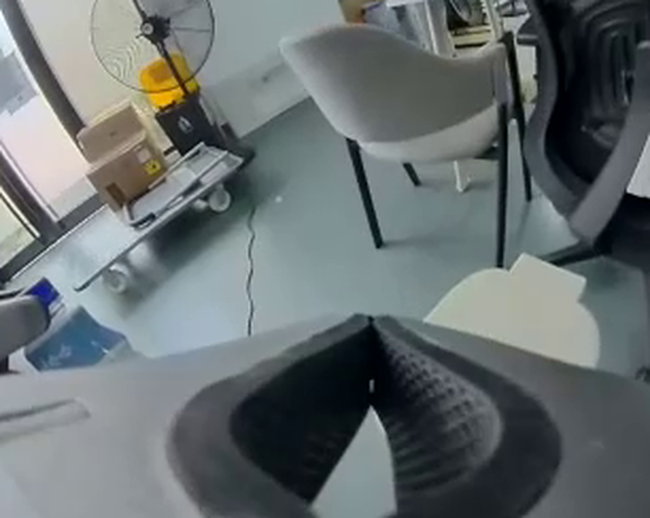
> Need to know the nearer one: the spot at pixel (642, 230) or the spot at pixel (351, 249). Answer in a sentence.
The spot at pixel (642, 230) is closest.
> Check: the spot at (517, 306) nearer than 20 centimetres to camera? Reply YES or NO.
NO
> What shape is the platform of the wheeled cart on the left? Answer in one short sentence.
The cart's platform is a flat rectangle.
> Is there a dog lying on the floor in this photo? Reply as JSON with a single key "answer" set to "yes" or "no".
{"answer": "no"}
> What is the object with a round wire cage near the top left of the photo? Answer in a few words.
An electric fan
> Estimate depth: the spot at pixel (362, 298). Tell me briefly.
Close to 103.9 centimetres.
